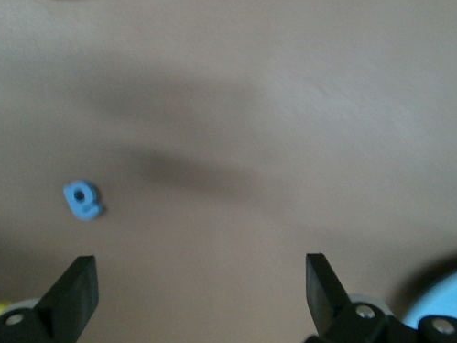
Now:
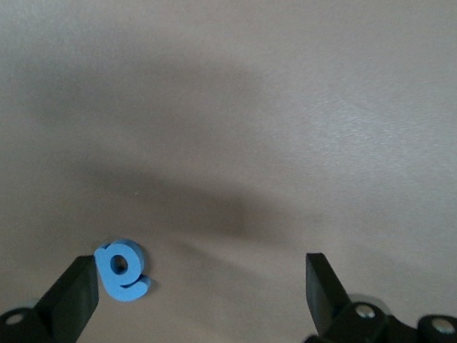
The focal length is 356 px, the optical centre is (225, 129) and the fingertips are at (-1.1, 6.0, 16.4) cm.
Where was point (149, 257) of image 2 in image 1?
[99, 191]
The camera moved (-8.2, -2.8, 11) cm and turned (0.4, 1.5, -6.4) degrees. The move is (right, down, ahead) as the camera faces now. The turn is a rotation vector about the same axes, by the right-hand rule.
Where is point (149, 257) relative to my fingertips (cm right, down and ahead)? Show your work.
Match in image 1: (99, 191)
Lens distortion: small
With the camera's turn undone = (99, 191) rotated by (-0.4, -1.5, 6.4) degrees = (82, 179)
Parallax in y = 179 − 257 = -78 px
Pixels from centre = 179 − 129 = 50 px
Depth = (focal length × move down − pixels from centre × move ahead) ÷ parallax = (356 × (-2.8) − 50 × 11) ÷ (-78) = (-996.8 − 550) ÷ (-78) = -1546.8 ÷ (-78) = 19.8 cm
Right of the camera = (x − centre x) × depth ÷ focal length = (149 − 225) × 19.8 ÷ 356 = -4.2 cm
Down from the camera = (y − centre y) × depth ÷ focal length = (257 − 129) × 19.8 ÷ 356 = 7.1 cm
From the fingertips = (right, down, depth) − fingertips = (-4.2, 7.1, 19.8) − (-1.1, 6.0, 16.4) = (-3.1, 1.1, 3.4) cm
Is that point where the fingertips would close? no
